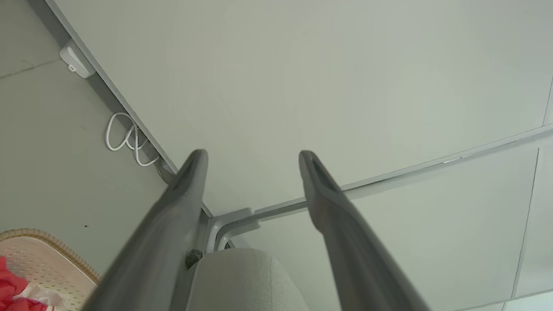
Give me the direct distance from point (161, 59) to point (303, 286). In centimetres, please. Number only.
122.7

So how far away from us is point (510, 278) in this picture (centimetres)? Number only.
127.3

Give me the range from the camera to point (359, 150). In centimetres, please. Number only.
81.5

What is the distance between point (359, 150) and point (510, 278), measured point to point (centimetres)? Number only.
121.0

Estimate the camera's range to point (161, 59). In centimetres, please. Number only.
62.4

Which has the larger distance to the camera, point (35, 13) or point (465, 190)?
point (465, 190)

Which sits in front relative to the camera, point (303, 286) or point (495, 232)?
point (495, 232)

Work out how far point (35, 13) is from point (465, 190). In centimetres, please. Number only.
145.2

